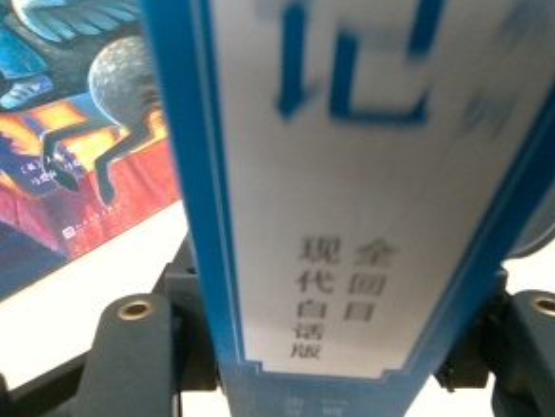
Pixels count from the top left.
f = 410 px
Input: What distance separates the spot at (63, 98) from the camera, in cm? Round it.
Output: 19 cm.
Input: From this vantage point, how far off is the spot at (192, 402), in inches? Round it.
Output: 6 in.
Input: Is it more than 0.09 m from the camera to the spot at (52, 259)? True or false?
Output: True.
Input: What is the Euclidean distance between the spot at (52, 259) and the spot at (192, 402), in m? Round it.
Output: 0.10 m.
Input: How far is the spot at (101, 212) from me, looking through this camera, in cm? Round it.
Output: 21 cm.
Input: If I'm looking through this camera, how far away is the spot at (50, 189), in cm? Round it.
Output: 19 cm.
